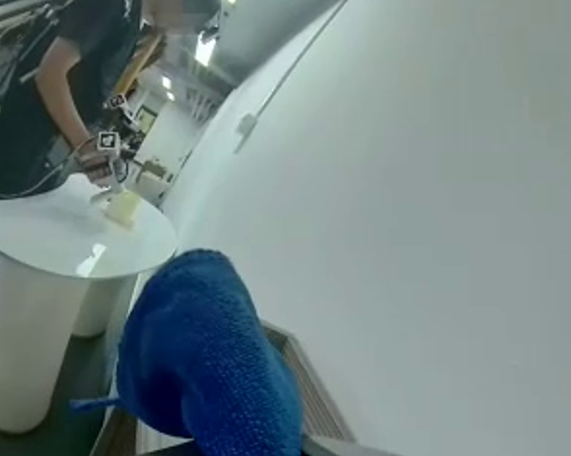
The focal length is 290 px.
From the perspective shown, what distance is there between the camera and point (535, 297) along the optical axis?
0.468 feet

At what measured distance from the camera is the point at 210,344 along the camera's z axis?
0.085 m

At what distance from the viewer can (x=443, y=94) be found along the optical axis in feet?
1.058

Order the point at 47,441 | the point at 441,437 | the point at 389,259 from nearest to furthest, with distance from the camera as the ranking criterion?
1. the point at 441,437
2. the point at 389,259
3. the point at 47,441

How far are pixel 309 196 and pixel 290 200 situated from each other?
0.193 feet

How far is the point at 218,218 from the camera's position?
0.867m

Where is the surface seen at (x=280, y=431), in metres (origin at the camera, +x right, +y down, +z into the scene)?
(-0.001, 0.060, 0.073)

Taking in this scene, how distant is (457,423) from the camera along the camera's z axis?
13.3 cm

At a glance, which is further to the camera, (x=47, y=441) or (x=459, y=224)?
(x=47, y=441)

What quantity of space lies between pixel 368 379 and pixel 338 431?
49 millimetres

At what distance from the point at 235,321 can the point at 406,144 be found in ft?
1.018

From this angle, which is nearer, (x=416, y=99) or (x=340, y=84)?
(x=416, y=99)

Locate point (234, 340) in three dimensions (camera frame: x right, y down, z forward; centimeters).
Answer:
(-1.6, 3.5, 8.7)

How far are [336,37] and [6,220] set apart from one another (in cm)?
109.4

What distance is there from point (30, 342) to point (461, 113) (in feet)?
3.460

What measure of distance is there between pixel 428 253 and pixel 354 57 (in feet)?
1.954

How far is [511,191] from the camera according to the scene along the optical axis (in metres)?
0.194

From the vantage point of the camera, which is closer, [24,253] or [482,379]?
[482,379]

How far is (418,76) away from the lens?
386 millimetres

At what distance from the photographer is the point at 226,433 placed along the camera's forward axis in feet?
0.228

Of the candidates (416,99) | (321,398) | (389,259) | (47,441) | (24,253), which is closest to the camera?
(321,398)

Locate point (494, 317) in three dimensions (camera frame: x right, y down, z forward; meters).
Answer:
(0.132, 0.050, 0.156)

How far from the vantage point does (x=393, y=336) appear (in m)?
0.208
